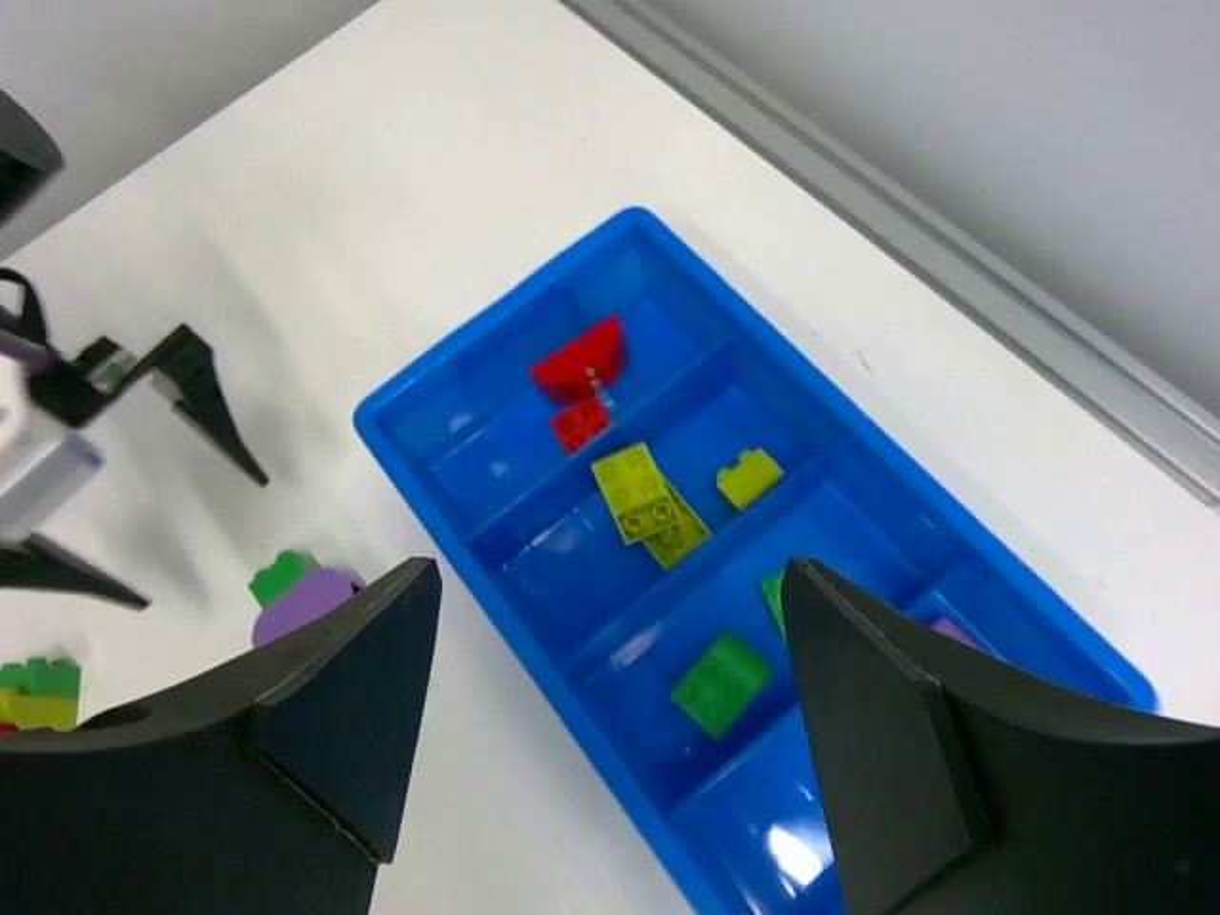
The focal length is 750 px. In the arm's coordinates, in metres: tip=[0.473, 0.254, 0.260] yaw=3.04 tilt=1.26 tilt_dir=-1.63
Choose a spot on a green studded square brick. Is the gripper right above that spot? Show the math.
Green studded square brick: at (731, 675)
Going straight down, the gripper lands at: (681, 702)
Offset right in the image: about 0.026 m
Offset up in the image: about 0.013 m
Image right, in the arm's axes = (cos(yaw), sin(yaw)) = (cos(3.04), sin(3.04)) = (-0.995, 0.101)
Image up, in the arm's axes = (-sin(yaw), cos(yaw)) = (-0.101, -0.995)
Move = offset right * image right + offset up * image up = 0.026 * (-0.995, 0.101) + 0.013 * (-0.101, -0.995) = (-0.027, -0.010) m
New position = tip + move = (0.473, 0.254) + (-0.027, -0.010) = (0.446, 0.244) m
Distance to move = sqrt((-0.027)^2 + (-0.010)^2) = 0.029 m
Lined up (within 0.02 m)? 0.029 >= 0.02, so no
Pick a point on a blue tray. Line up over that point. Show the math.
Blue tray: at (607, 630)
Going straight down, the gripper lands at: (681, 702)
Offset right in the image: about -0.032 m
Offset up in the image: about 0.031 m
Image right, in the arm's axes = (cos(yaw), sin(yaw)) = (cos(3.04), sin(3.04)) = (-0.995, 0.101)
Image up, in the arm's axes = (-sin(yaw), cos(yaw)) = (-0.101, -0.995)
Move = offset right * image right + offset up * image up = -0.032 * (-0.995, 0.101) + 0.031 * (-0.101, -0.995) = (0.029, -0.034) m
New position = tip + move = (0.473, 0.254) + (0.029, -0.034) = (0.502, 0.220) m
Distance to move = sqrt(0.029^2 + (-0.034)^2) = 0.045 m
Lined up already (within 0.02 m)? 0.045 >= 0.02, so no
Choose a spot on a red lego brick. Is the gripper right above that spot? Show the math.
Red lego brick: at (565, 376)
Going straight down, the gripper lands at: (681, 702)
Offset right in the image: about -0.060 m
Offset up in the image: about 0.183 m
Image right, in the arm's axes = (cos(yaw), sin(yaw)) = (cos(3.04), sin(3.04)) = (-0.995, 0.101)
Image up, in the arm's axes = (-sin(yaw), cos(yaw)) = (-0.101, -0.995)
Move = offset right * image right + offset up * image up = -0.060 * (-0.995, 0.101) + 0.183 * (-0.101, -0.995) = (0.041, -0.188) m
New position = tip + move = (0.473, 0.254) + (0.041, -0.188) = (0.514, 0.066) m
Distance to move = sqrt(0.041^2 + (-0.188)^2) = 0.192 m
Lined up (within 0.02 m)? 0.192 >= 0.02, so no
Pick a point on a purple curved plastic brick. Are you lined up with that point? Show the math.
Purple curved plastic brick: at (325, 589)
Going straight down, the gripper lands at: (681, 702)
Offset right in the image: about -0.196 m
Offset up in the image: about 0.063 m
Image right, in the arm's axes = (cos(yaw), sin(yaw)) = (cos(3.04), sin(3.04)) = (-0.995, 0.101)
Image up, in the arm's axes = (-sin(yaw), cos(yaw)) = (-0.101, -0.995)
Move = offset right * image right + offset up * image up = -0.196 * (-0.995, 0.101) + 0.063 * (-0.101, -0.995) = (0.189, -0.082) m
New position = tip + move = (0.473, 0.254) + (0.189, -0.082) = (0.662, 0.172) m
Distance to move = sqrt(0.189^2 + (-0.082)^2) = 0.206 m
Lined up (within 0.02 m)? 0.206 >= 0.02, so no
